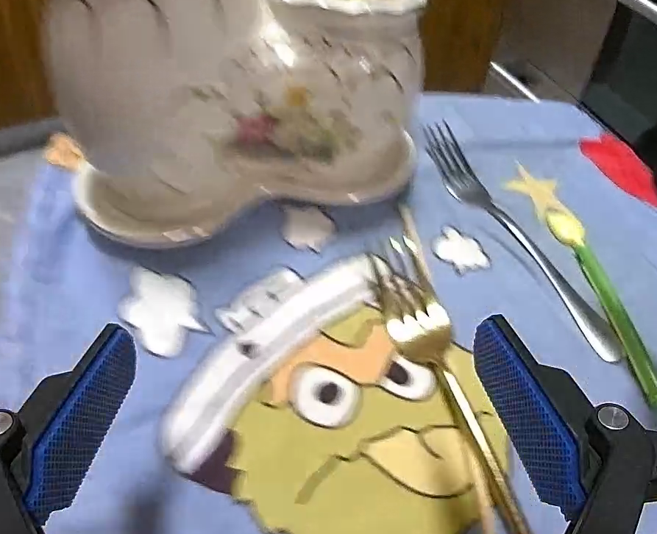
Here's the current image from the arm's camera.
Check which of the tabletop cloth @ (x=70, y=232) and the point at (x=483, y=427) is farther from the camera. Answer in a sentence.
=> As for the tabletop cloth @ (x=70, y=232) and the point at (x=483, y=427), the farther away is the tabletop cloth @ (x=70, y=232).
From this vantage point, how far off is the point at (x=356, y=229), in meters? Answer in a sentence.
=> The estimated depth of the point at (x=356, y=229) from the camera is 0.24m.
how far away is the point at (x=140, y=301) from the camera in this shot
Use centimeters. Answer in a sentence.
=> The range from the camera to the point at (x=140, y=301) is 20cm.
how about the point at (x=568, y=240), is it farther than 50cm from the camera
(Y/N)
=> N.
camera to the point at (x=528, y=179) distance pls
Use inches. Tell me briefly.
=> Measured from the camera, the point at (x=528, y=179) is 11in away.
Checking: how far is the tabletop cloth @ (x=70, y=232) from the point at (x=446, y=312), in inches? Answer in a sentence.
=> Taking depth into account, the tabletop cloth @ (x=70, y=232) and the point at (x=446, y=312) are 8in apart.
